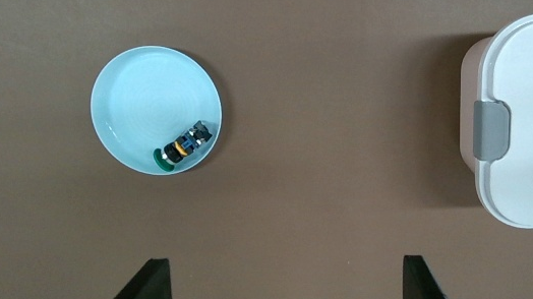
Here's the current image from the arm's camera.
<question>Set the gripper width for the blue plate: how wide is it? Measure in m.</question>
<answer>0.19 m</answer>
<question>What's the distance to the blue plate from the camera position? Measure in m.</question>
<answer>0.57 m</answer>
